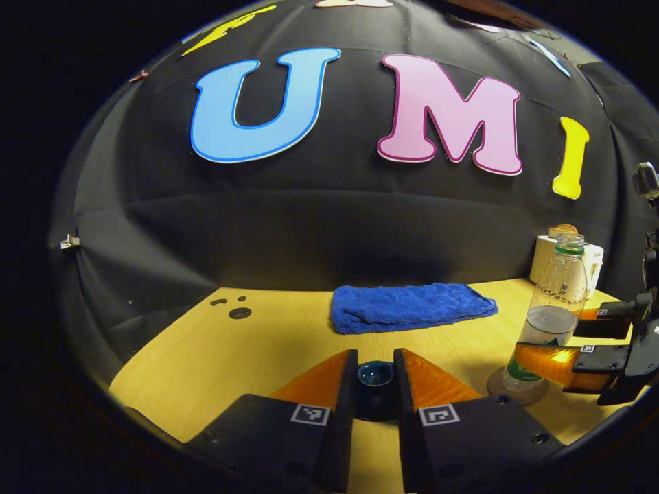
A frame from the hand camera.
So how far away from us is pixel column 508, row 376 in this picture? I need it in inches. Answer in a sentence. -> Along the camera's viewing axis, pixel column 508, row 376 is 5.5 inches out.
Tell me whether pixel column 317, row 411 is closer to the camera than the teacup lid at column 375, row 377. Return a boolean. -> True
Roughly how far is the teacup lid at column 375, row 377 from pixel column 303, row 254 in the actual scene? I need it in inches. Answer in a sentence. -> As the crow flies, the teacup lid at column 375, row 377 to pixel column 303, row 254 is 15.5 inches.
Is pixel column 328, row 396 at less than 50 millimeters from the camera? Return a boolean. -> False
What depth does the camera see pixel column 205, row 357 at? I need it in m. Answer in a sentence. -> The distance between the lens and pixel column 205, row 357 is 0.274 meters.
